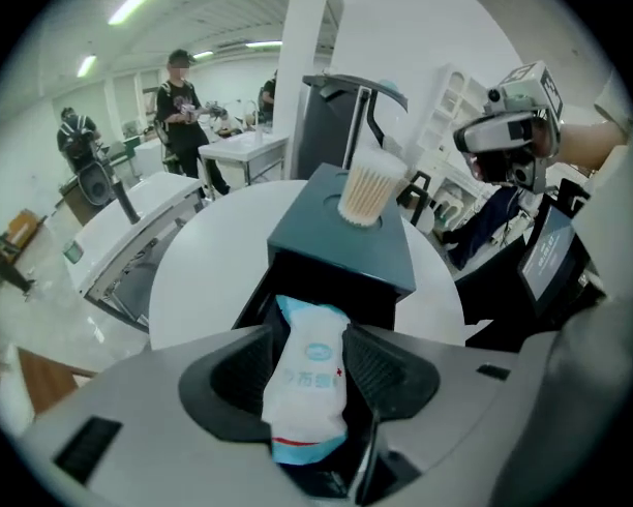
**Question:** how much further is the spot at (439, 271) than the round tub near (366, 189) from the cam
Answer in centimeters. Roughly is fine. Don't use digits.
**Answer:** thirteen centimetres

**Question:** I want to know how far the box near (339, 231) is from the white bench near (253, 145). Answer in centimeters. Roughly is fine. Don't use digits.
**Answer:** one hundred thirty-two centimetres

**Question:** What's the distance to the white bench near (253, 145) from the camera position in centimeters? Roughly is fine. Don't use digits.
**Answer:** one hundred six centimetres

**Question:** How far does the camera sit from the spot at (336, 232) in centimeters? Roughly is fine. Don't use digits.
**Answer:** eighteen centimetres

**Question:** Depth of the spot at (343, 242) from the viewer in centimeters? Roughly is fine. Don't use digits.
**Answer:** seventeen centimetres

